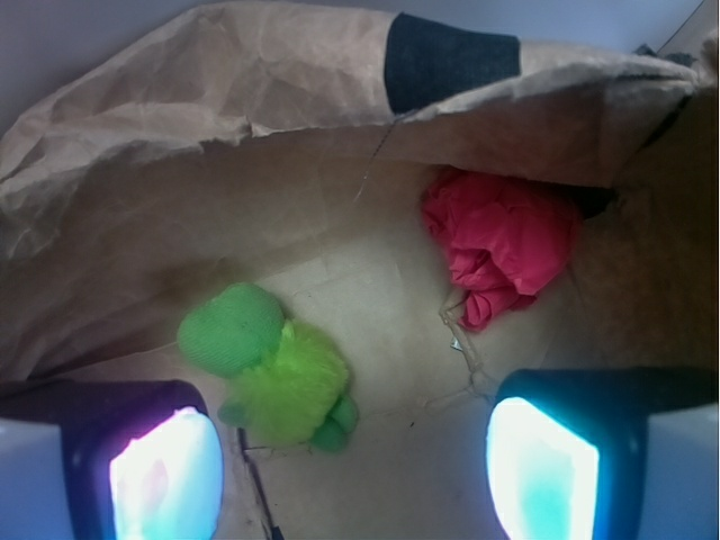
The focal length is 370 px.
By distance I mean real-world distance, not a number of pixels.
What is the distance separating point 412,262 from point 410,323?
0.03 meters

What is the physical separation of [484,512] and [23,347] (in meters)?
0.19

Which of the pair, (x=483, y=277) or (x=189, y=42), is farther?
(x=483, y=277)

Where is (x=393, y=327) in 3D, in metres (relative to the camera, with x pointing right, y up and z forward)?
(0.022, -0.022, 0.159)

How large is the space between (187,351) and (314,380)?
43 millimetres

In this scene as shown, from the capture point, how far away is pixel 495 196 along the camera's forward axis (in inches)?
4.37

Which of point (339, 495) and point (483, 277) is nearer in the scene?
point (483, 277)

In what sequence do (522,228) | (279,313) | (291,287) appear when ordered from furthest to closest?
(291,287)
(279,313)
(522,228)

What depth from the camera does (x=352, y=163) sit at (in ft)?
0.45

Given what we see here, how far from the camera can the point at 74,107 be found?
0.230ft

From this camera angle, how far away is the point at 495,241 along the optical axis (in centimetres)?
10.7

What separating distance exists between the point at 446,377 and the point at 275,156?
111 mm

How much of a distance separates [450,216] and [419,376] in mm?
72

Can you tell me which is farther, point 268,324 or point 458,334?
point 458,334

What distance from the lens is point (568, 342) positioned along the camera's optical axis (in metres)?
0.15

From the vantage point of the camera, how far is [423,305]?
0.16 metres

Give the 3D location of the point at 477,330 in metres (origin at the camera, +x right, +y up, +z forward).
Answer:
(0.058, -0.023, 0.157)

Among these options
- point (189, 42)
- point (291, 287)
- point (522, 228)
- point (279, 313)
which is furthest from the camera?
point (291, 287)

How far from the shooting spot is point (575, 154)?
0.08m

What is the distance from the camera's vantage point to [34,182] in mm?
68

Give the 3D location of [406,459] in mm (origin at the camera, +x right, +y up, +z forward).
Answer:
(27, -76, 152)

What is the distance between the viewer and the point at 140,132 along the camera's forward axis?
2.99 inches

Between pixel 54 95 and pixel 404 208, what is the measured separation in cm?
12.3
